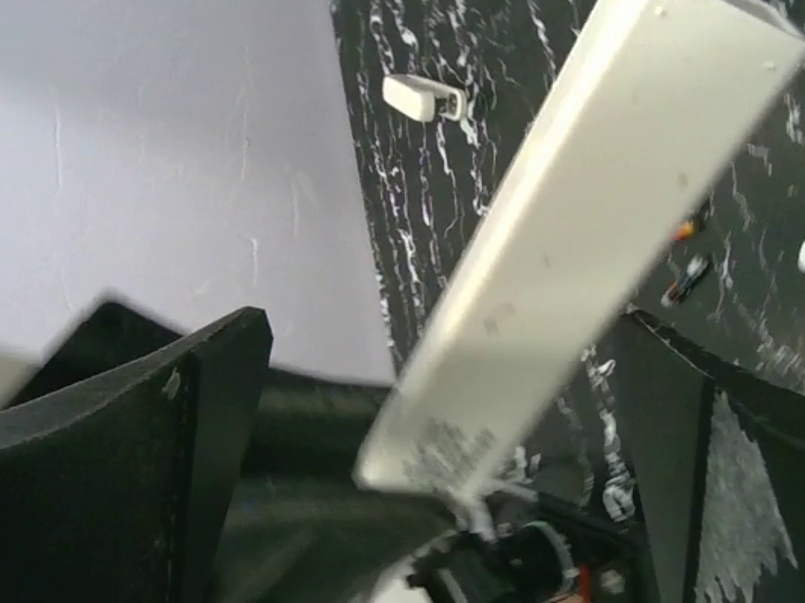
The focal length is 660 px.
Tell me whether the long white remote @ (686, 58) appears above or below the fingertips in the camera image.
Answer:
above
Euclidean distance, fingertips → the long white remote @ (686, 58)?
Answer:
about 7.9 cm
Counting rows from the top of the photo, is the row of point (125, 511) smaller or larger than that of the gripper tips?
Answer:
larger
